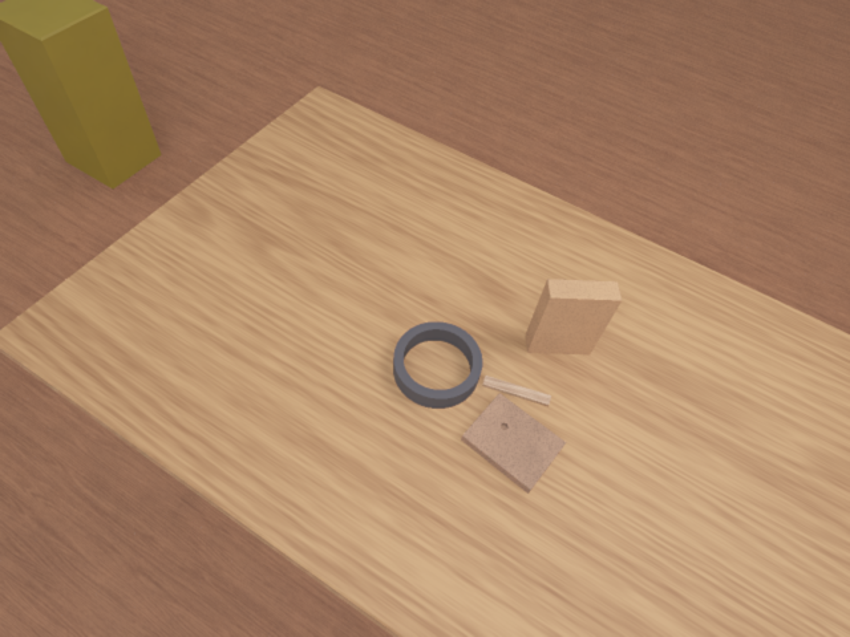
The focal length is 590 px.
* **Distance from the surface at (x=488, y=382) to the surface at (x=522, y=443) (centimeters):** 8
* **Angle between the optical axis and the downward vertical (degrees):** 35
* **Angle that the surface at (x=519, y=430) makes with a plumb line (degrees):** 90
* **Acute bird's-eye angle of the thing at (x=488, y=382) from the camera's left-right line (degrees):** 17
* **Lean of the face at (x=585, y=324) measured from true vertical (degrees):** 0
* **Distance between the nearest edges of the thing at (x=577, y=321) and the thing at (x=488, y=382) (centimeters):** 5
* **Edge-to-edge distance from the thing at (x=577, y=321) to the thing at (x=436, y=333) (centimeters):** 6
